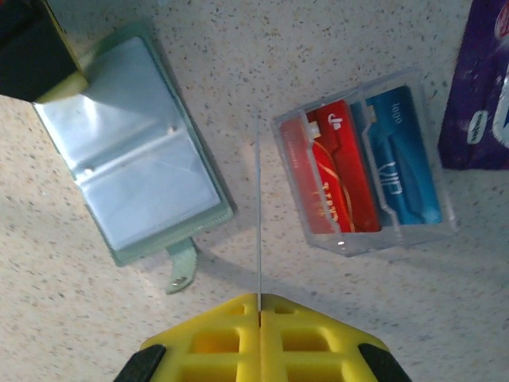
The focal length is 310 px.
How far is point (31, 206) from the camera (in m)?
0.248
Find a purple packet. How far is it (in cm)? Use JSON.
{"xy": [474, 137], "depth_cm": 22.3}
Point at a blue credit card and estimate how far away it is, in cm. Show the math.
Pixel: (394, 135)
Edge pixels: (384, 93), (417, 223)
Size in the image = √((417 − 384)² + (223 − 93)²) = 134 px
Actual size ≈ 8.4 cm
Depth = focal length × actual size ÷ size in the image = 310 × 8.4 ÷ 134 = 19.4 cm
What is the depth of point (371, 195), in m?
0.197
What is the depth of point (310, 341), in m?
0.071
